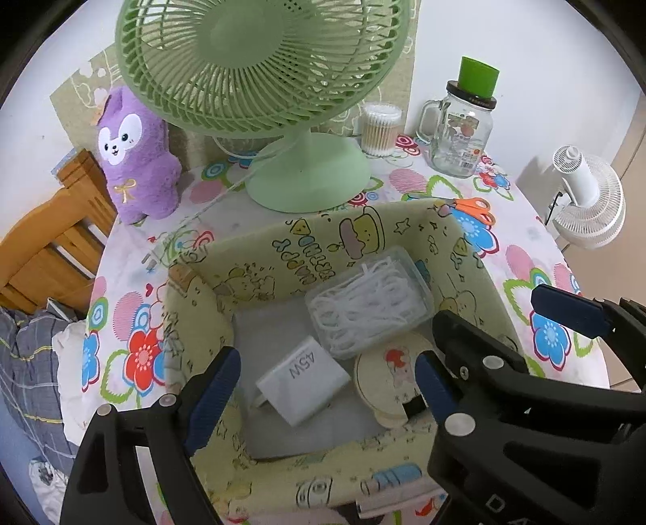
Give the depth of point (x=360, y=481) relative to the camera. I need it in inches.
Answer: 3.3
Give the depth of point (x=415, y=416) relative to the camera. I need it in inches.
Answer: 6.3
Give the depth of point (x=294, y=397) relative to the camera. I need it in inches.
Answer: 6.2
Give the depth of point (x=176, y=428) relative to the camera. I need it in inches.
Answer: 2.4
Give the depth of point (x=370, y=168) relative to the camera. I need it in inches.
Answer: 12.8
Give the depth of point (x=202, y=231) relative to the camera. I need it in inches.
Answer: 11.1
